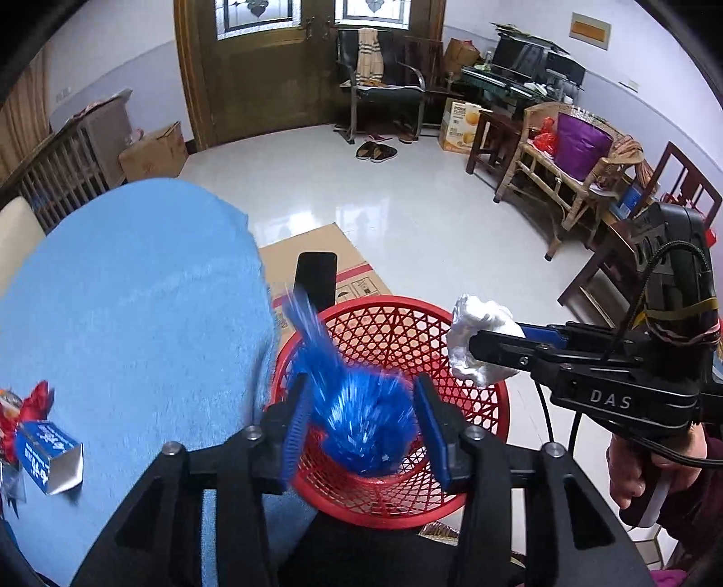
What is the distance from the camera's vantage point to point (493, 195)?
153.1 cm

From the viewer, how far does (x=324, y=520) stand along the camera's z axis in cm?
20.9

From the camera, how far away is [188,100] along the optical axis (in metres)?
1.44

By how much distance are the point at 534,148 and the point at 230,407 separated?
1719 mm

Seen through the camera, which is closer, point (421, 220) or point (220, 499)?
point (220, 499)

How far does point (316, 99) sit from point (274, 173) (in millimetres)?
1047

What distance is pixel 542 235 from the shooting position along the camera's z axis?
1.34 meters

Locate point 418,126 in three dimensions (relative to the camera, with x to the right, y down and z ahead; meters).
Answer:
(0.457, -1.457, 1.818)

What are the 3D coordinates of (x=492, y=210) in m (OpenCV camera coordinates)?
(0.777, -0.591, 1.431)

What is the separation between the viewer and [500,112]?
1.57 meters

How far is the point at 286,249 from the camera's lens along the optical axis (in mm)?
530

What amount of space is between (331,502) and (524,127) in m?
1.74

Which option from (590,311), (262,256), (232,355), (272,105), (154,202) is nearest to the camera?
(232,355)

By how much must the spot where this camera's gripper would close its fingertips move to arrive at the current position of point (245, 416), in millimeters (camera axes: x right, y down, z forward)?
(-91, 49, 64)

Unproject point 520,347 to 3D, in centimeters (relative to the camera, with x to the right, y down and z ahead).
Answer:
(8.9, 2.0, 13.6)

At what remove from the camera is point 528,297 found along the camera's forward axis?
1068mm

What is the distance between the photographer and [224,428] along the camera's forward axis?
0.18 meters

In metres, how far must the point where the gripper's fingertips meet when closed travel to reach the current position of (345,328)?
0.20

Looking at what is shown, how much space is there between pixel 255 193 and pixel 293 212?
1.134ft

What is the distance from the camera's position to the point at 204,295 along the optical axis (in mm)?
246

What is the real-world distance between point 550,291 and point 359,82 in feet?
6.42

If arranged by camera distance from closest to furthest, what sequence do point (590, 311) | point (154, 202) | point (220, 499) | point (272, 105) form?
point (220, 499), point (154, 202), point (590, 311), point (272, 105)

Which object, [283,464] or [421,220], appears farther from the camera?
[421,220]

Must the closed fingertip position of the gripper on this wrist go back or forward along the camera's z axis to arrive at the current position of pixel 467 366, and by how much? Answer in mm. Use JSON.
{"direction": "forward", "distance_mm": 44}

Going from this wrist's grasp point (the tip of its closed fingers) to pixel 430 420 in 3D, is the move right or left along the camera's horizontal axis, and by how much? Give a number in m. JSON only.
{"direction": "right", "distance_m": 0.023}

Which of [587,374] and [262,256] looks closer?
[587,374]

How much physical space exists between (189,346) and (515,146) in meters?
1.75
